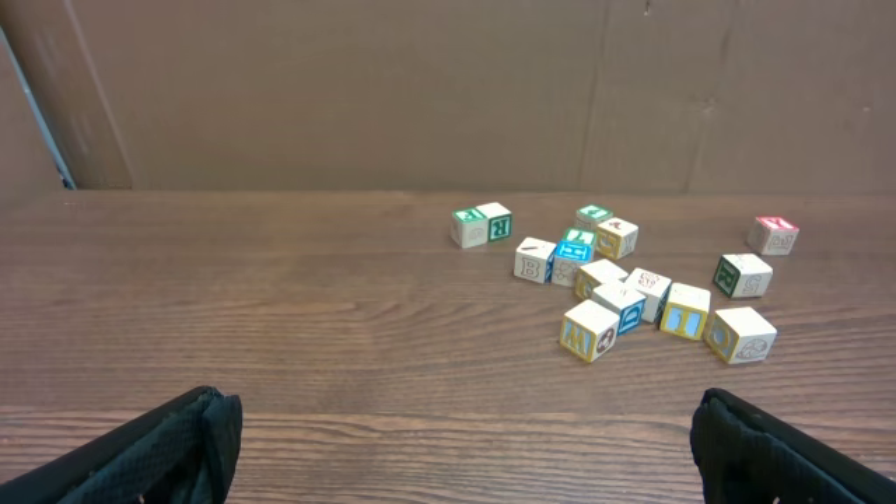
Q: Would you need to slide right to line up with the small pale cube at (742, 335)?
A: Yes
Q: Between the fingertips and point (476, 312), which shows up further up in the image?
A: In the image, point (476, 312) appears further up.
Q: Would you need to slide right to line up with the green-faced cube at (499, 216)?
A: Yes
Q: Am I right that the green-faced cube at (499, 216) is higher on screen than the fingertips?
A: Yes.
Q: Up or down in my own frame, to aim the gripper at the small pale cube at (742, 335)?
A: Move the gripper down.
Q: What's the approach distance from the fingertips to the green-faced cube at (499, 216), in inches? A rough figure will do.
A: The green-faced cube at (499, 216): 15in.
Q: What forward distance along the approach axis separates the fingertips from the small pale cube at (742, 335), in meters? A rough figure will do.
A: Looks like 0.19m.
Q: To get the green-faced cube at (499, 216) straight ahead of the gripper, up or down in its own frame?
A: Shift down.
